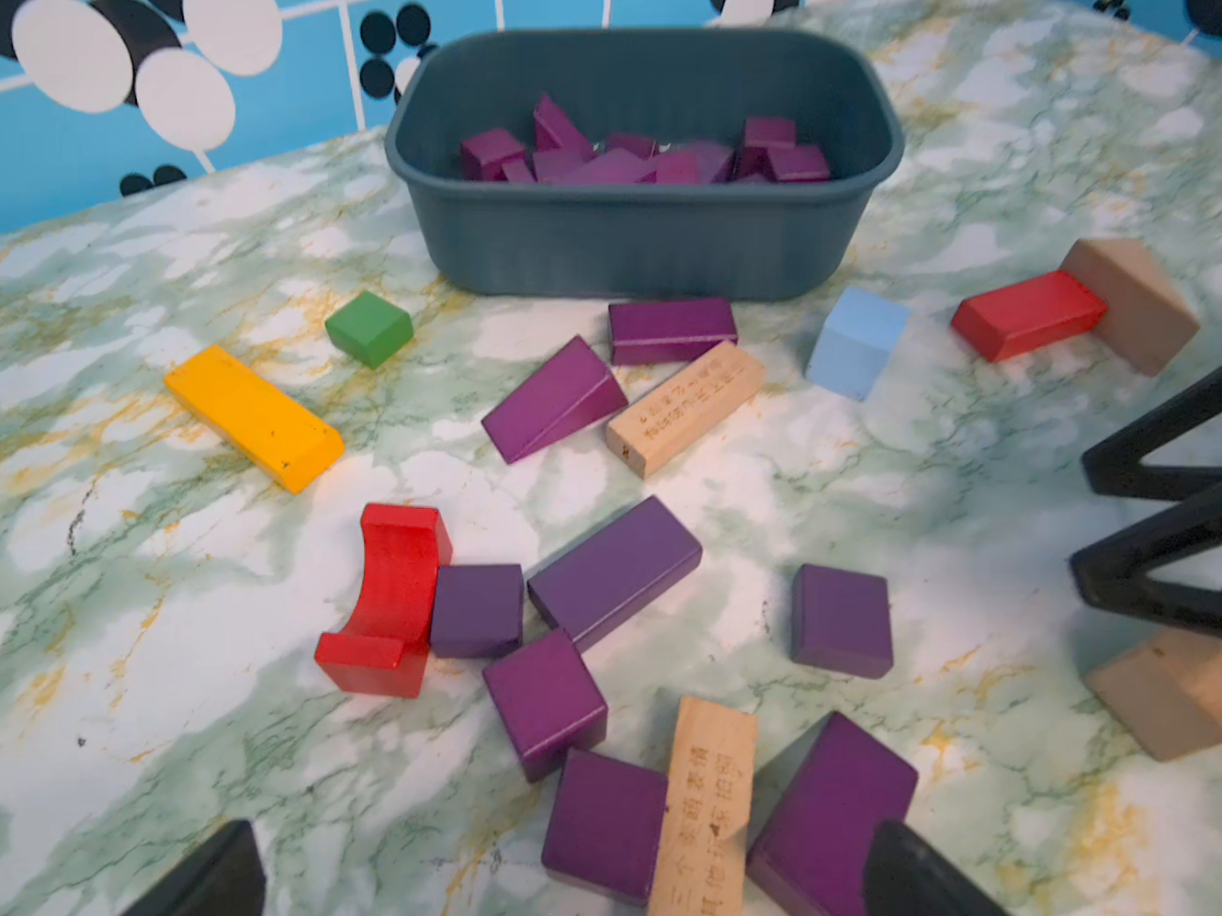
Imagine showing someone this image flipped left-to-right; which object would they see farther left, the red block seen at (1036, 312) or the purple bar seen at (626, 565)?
the red block
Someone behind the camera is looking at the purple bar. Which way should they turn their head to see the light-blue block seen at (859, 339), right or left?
right
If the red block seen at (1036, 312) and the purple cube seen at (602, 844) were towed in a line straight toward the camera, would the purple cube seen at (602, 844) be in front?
yes
